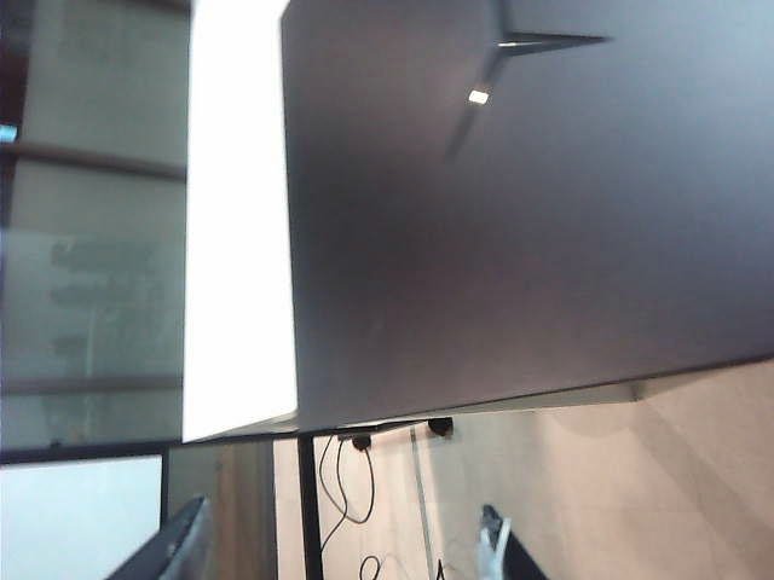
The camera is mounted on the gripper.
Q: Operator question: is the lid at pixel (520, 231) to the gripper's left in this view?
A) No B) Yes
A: A)
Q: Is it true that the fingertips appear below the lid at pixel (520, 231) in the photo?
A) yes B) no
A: A)
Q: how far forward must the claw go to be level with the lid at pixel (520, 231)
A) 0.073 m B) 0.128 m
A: A)
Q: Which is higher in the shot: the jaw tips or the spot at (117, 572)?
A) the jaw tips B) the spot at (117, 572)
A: A)
